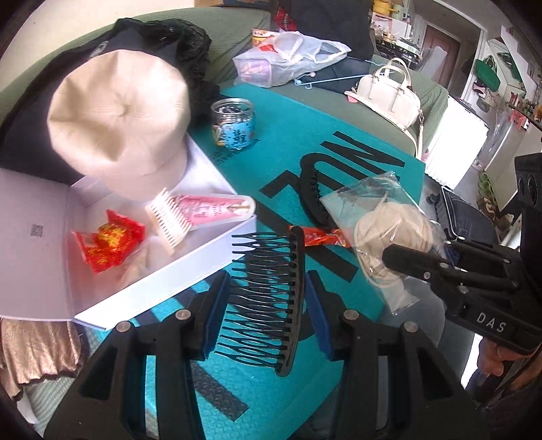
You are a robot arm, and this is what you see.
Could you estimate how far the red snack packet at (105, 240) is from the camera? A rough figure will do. 200 mm
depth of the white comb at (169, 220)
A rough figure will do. 244 mm
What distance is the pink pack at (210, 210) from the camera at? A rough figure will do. 223 mm
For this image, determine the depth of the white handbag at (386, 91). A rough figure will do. 507 mm
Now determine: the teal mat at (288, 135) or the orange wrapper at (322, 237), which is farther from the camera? the teal mat
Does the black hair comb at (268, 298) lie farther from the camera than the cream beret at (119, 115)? no
